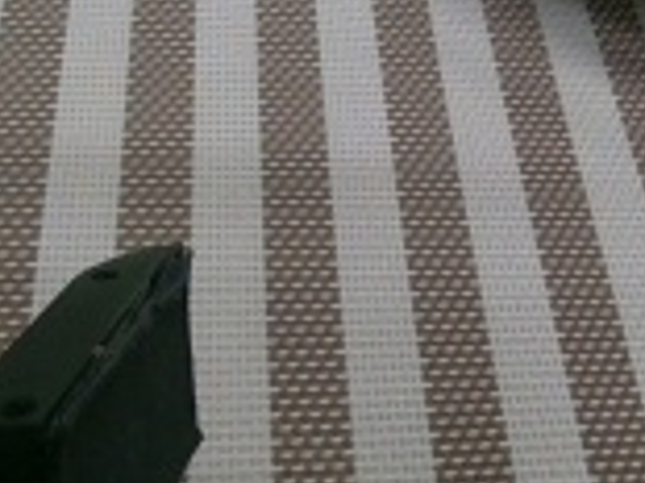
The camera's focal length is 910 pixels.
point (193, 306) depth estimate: 13.9 cm
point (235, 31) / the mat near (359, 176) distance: 4.0 cm
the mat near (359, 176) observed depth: 15.5 cm
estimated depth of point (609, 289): 14.6 cm
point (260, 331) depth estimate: 13.7 cm
